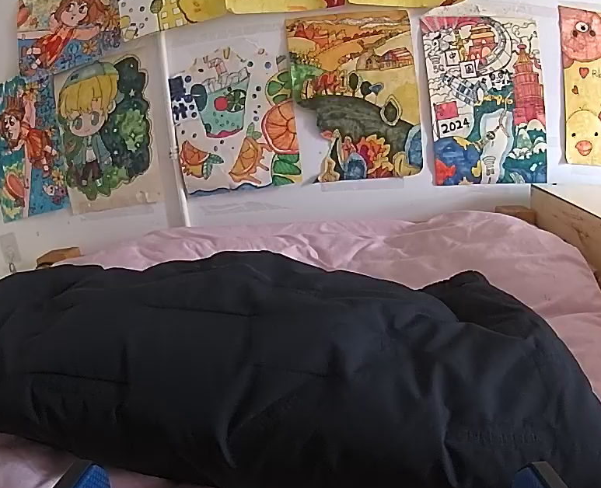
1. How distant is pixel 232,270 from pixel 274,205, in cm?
That's roughly 71.1 cm.
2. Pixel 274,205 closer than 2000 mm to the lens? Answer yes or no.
Yes.
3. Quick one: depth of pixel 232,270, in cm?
Approximately 33.8 cm.
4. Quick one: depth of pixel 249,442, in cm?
It's about 22.1 cm away.
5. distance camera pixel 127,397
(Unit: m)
About 0.230 m from the camera.
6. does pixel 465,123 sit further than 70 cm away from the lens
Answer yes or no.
Yes.
